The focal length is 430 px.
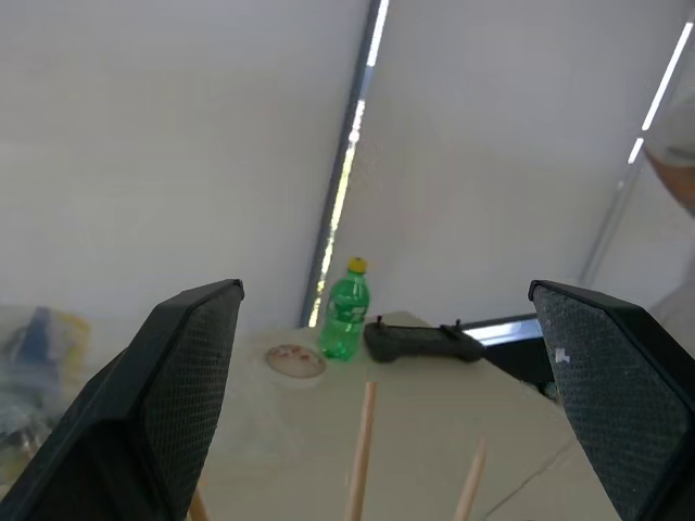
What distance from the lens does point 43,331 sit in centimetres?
47.5

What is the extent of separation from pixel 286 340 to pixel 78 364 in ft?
0.952

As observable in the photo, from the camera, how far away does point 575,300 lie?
0.085 meters

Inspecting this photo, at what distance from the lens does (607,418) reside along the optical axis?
0.248 ft

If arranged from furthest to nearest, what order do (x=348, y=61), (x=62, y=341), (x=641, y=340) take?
(x=348, y=61) > (x=62, y=341) > (x=641, y=340)

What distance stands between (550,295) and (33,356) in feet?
1.691

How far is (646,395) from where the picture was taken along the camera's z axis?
6.6cm

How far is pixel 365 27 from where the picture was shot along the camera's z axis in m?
0.794

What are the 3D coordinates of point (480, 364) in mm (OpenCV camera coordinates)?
(244, 183, 783)

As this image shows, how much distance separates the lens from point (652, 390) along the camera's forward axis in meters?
0.065

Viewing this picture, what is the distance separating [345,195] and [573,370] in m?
0.862

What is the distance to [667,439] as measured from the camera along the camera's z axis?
0.203 ft

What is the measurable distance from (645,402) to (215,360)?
7.5cm

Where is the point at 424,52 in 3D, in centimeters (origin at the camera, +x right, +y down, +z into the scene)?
(16.0, -43.5, 88.2)

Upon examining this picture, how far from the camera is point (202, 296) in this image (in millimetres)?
85

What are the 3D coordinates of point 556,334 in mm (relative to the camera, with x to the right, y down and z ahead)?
(46, 16, 94)

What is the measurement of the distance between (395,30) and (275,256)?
0.505 metres

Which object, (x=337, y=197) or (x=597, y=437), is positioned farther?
(x=337, y=197)

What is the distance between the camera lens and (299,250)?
90.7 cm

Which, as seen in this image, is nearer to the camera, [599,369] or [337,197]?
[599,369]

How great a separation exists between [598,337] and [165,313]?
78 millimetres

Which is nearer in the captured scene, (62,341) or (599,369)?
(599,369)

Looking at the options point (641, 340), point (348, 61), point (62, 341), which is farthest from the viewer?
point (348, 61)
